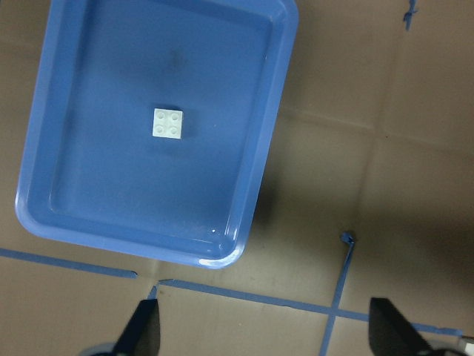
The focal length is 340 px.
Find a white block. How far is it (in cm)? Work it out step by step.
Location: (168, 120)
Edges: (153, 122), (181, 124)
Apparent span = sqrt((181 - 153)^2 + (124 - 122)^2) = 28 px
Real span ≈ 3.2 cm
Depth = focal length * real span / apparent span = 340 * 3.2 / 28 = 38.9 cm
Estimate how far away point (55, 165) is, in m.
0.406
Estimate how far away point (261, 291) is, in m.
0.447
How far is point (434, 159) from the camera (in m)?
0.448
